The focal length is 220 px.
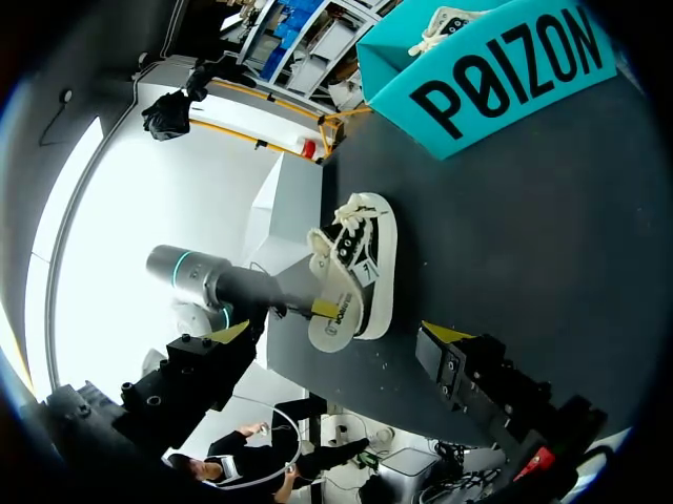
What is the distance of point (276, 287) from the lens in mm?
324

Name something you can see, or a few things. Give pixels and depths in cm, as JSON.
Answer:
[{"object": "shoe", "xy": [369, 263], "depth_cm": 32.6}]

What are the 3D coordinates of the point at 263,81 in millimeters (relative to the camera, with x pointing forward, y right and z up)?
(1741, -778, 1765)

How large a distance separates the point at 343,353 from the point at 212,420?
1.754 meters

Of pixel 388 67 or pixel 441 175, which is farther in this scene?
pixel 388 67

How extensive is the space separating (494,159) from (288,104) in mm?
2087

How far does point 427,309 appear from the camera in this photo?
0.277 m

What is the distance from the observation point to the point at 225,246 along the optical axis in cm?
169.1

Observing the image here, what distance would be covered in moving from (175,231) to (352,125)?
189.6 cm

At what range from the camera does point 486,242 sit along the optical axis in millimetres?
224

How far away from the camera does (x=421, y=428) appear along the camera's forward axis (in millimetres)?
218

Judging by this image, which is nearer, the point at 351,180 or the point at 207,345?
the point at 207,345

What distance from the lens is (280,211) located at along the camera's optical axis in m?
0.547

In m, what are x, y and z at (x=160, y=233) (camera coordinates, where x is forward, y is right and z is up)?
(1.375, -1.432, 0.129)

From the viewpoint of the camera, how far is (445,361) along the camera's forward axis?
7.2 cm

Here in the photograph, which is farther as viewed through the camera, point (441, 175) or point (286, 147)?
point (286, 147)

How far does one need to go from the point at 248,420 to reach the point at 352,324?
1858 mm

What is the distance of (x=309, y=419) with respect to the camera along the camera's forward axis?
4.722ft
